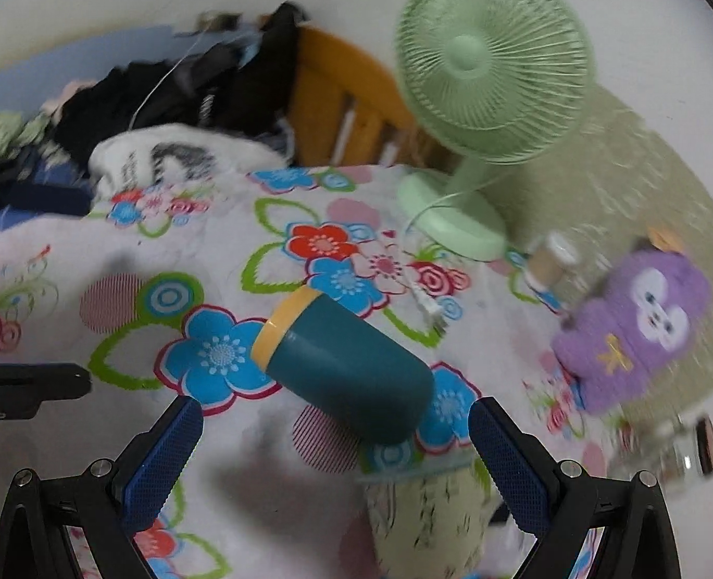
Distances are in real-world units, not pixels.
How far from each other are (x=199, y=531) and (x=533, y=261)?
466mm

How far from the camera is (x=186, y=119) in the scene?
65.6cm

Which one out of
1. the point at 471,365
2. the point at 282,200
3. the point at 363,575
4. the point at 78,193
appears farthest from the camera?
the point at 282,200

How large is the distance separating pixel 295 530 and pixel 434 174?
18.41 inches

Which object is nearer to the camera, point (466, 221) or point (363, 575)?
point (363, 575)

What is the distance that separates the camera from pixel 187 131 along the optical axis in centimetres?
54.3

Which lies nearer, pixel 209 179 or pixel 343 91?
pixel 209 179

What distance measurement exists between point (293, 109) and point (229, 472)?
3.050 ft

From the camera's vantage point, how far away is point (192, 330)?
21.3cm

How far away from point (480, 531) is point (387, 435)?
84 mm

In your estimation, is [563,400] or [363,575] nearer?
[363,575]

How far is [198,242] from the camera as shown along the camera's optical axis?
0.864 ft

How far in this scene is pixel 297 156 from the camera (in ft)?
2.860

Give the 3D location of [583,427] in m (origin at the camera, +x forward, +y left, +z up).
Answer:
(0.275, -0.265, -0.152)

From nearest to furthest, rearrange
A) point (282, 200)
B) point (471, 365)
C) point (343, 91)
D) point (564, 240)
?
point (471, 365) < point (282, 200) < point (564, 240) < point (343, 91)

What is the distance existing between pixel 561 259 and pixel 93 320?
19.83 inches

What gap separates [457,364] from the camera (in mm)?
272

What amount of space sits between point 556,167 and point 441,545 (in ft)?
1.492

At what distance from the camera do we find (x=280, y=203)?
0.332 m

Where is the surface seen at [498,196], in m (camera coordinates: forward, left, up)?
(0.456, -0.224, 0.148)

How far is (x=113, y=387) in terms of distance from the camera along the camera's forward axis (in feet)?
0.538

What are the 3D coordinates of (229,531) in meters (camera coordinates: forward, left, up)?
(0.138, 0.073, -0.142)

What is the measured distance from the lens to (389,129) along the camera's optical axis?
1.926ft
